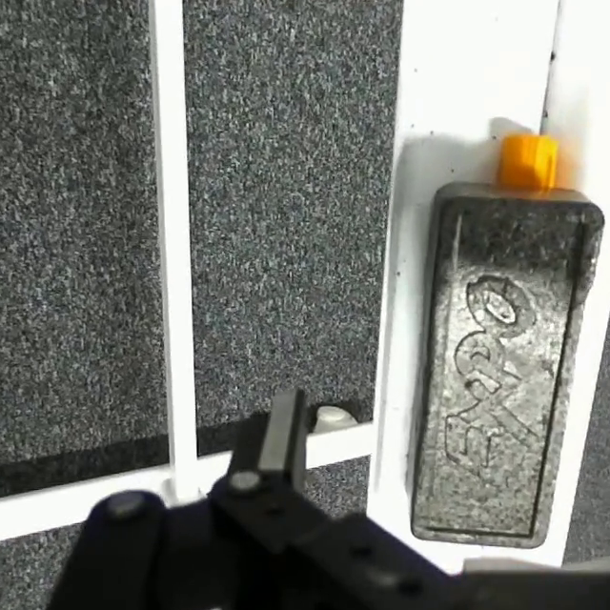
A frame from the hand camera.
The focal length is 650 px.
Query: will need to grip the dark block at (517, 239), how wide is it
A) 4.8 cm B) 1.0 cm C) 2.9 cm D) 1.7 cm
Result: A
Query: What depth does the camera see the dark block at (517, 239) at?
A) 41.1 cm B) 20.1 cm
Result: B
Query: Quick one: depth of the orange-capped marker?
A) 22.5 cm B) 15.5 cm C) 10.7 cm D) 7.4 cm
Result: A
